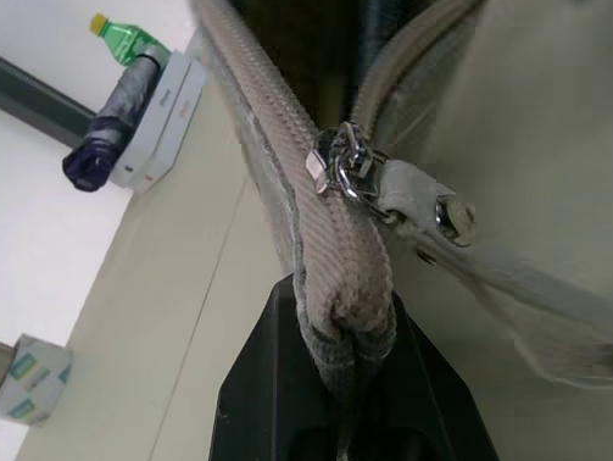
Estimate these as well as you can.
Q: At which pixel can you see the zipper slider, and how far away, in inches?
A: column 338, row 172, 3 inches
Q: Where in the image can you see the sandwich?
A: Not in the image.
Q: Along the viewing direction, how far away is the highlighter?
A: Not in this picture.
